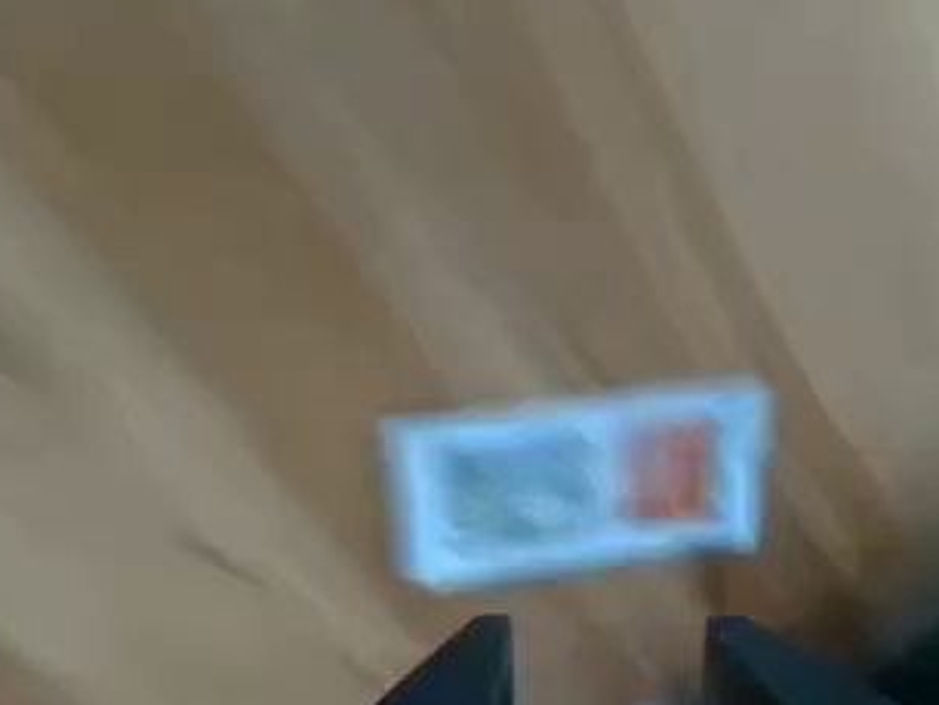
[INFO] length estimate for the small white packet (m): 0.076
